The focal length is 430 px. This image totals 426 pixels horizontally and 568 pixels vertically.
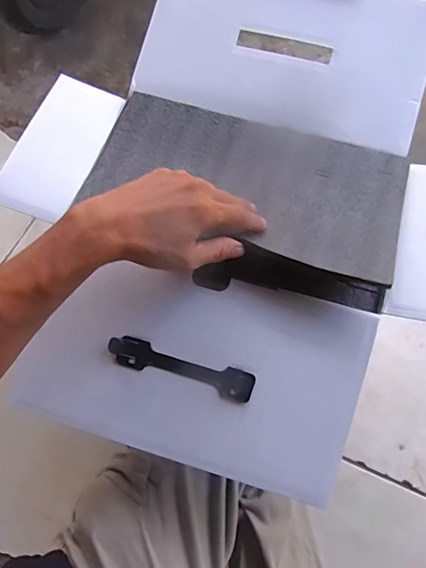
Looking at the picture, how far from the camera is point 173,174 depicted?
36.2cm

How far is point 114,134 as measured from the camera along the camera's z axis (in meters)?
0.496

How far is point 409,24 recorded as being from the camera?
49.5 cm

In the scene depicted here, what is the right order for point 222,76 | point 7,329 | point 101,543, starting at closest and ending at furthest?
point 7,329 → point 101,543 → point 222,76

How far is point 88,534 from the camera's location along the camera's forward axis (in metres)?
0.452

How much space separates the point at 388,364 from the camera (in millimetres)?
667

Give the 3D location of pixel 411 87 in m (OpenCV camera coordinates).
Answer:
(0.221, -0.218, 0.489)

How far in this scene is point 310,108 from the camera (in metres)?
0.509

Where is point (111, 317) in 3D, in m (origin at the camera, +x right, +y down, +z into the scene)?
(-0.098, 0.033, 0.415)

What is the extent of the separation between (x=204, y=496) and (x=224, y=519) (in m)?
0.034

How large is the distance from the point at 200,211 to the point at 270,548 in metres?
0.405

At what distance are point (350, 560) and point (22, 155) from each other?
0.648 m

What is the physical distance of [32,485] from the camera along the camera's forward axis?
59.7cm

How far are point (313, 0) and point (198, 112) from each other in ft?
0.607

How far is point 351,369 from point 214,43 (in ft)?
1.297

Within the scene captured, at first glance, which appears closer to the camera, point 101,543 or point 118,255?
point 118,255

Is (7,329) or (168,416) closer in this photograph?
(7,329)

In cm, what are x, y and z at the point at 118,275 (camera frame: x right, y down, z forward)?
(-9.0, -0.8, 41.3)

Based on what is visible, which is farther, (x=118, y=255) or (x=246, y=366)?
(x=246, y=366)

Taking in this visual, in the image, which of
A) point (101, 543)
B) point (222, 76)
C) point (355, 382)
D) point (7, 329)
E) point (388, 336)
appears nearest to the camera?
point (7, 329)

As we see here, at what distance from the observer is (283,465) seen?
1.294 ft

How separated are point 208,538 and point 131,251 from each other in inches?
13.27

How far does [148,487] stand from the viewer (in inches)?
18.68
